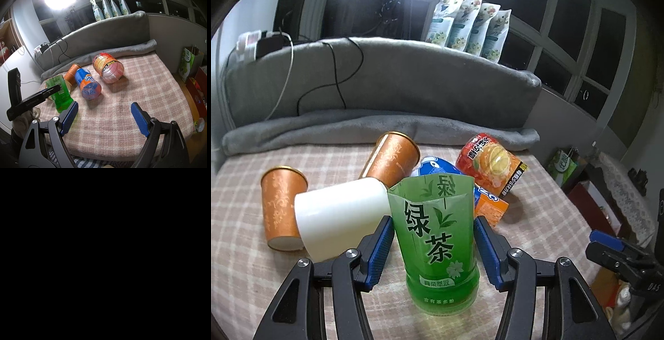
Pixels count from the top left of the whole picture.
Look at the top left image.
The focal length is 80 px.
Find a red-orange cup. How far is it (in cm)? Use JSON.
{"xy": [108, 68], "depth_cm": 23.3}
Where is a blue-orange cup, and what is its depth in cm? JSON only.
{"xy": [88, 84], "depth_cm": 21.9}
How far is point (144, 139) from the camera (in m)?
0.125
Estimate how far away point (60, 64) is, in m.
0.481
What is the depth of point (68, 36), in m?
0.364
